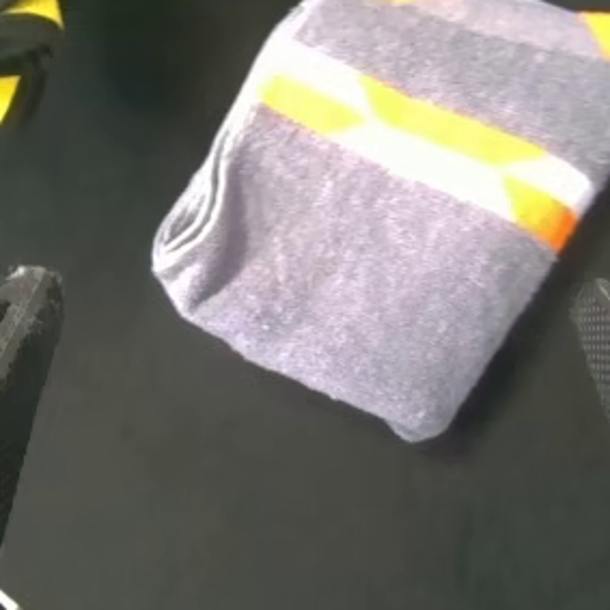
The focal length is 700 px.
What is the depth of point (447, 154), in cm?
30.5
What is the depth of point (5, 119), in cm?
44.0
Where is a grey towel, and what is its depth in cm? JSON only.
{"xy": [442, 106], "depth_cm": 30.8}
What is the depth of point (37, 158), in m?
0.431
